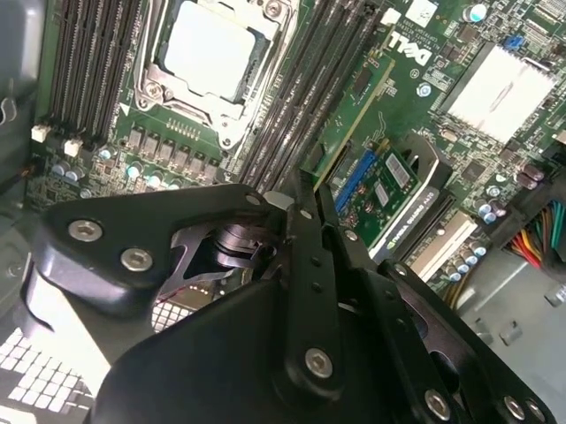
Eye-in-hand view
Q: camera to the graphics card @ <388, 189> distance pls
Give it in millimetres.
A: roughly 183 mm
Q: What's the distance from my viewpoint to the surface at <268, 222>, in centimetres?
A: roughly 12.4 cm
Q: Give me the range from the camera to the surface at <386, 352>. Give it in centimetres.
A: roughly 7.7 cm
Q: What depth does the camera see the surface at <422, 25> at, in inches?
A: roughly 7.4 in
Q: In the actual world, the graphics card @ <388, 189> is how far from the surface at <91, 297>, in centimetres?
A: roughly 15.0 cm
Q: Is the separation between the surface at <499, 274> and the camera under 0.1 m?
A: no
